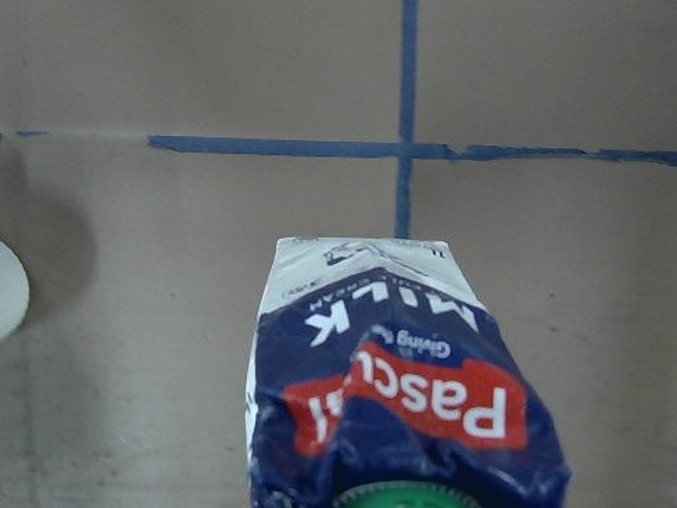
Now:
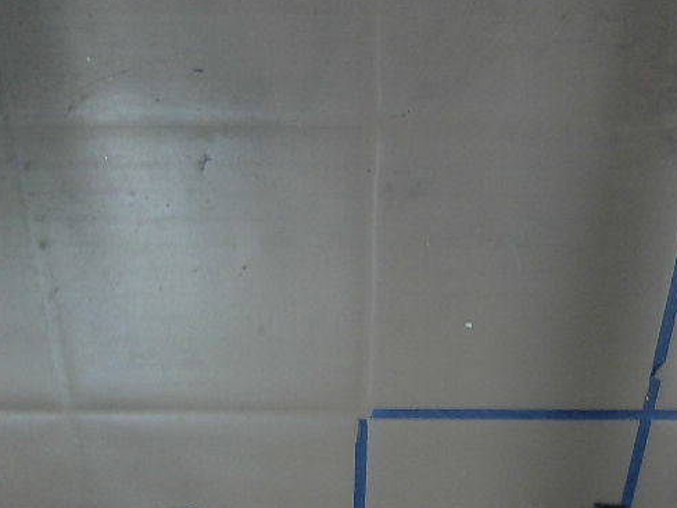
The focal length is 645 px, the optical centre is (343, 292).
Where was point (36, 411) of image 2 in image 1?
out of view
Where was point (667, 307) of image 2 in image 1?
out of view
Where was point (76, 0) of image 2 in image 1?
[118, 388]
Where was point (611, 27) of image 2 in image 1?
[612, 411]
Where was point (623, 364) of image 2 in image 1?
out of view
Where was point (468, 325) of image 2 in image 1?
out of view
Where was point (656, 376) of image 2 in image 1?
out of view
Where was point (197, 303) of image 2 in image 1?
out of view
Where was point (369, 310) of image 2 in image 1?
out of view
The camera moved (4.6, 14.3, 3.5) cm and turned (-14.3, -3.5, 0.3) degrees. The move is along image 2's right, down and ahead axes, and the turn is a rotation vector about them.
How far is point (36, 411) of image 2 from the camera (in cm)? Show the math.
Same point in image 1: out of view, so can't triangulate
Depth ≈ 53.8 cm
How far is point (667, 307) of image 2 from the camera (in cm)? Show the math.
Same point in image 1: out of view, so can't triangulate
Depth ≈ 50.0 cm
